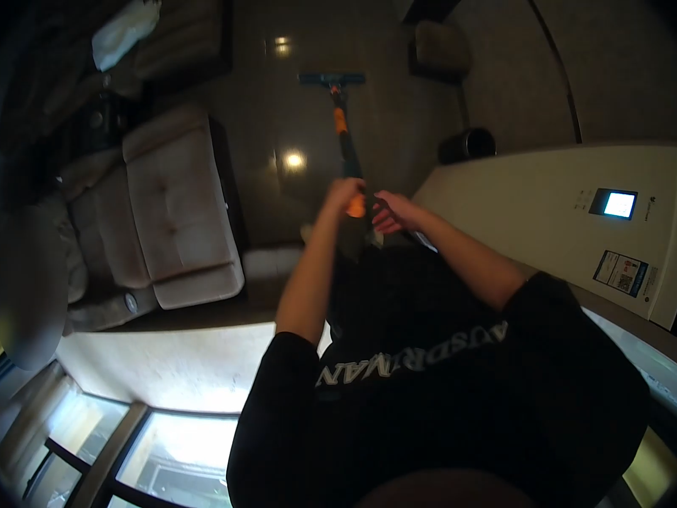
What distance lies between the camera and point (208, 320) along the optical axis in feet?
3.668

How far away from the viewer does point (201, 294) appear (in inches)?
41.11

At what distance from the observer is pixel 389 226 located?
60.4cm

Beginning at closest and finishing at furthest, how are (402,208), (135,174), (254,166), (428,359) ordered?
(428,359)
(402,208)
(135,174)
(254,166)

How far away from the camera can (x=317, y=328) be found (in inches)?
16.94

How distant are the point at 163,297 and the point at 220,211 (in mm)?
510

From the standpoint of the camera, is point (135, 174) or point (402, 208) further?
point (135, 174)

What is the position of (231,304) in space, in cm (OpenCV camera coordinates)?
(-50.9, 23.8, 115.4)

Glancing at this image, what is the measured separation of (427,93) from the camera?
4.143 ft

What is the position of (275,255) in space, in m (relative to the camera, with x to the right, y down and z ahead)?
(-0.293, 0.008, 1.195)

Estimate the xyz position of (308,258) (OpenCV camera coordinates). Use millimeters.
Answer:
(-51, 7, 444)

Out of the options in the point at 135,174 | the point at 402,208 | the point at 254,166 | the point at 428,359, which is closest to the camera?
the point at 428,359

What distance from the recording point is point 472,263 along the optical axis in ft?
1.238

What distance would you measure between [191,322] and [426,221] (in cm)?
113.5

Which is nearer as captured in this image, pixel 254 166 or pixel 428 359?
pixel 428 359

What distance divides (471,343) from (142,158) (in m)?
1.334

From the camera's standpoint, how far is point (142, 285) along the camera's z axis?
0.999 m

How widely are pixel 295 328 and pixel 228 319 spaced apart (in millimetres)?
940

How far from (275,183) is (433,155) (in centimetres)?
92.9

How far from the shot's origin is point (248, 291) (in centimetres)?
119.3

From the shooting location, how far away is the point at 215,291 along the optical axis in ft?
3.440

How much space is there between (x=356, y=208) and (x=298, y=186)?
1.095 metres
